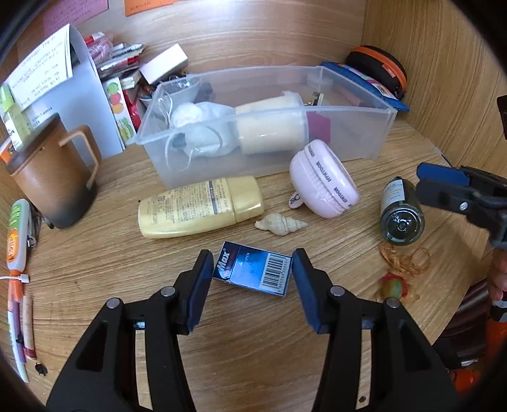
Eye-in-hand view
Comparing the shell @ (280, 223) and the pink round case @ (325, 181), the smaller distance from the camera belongs to the pink round case.
From the camera's viewpoint, the farther of the barcode @ (275, 272) and the yellow lotion bottle @ (200, 211) is the yellow lotion bottle.
From the image, the width of the barcode @ (275, 272) is estimated at 1.5 cm.
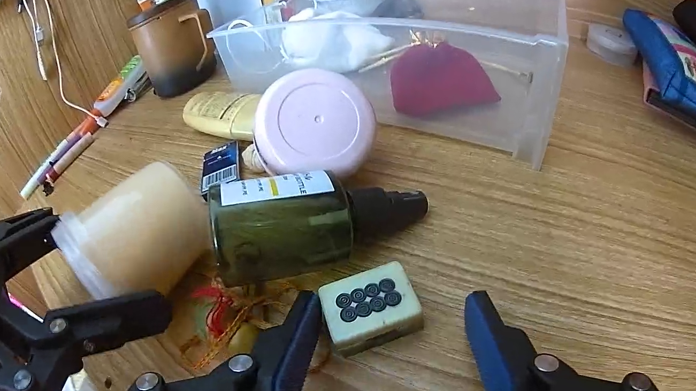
Comparing the pink round case @ (315, 123) and the mahjong tile @ (372, 306), the smaller distance from the camera belongs to the mahjong tile.
From the camera's viewpoint, the farther of the green bottle @ (289, 227) and the red pouch @ (439, 80) is the red pouch.
From the image, the width of the green bottle @ (289, 227) is estimated at 3.5 cm.
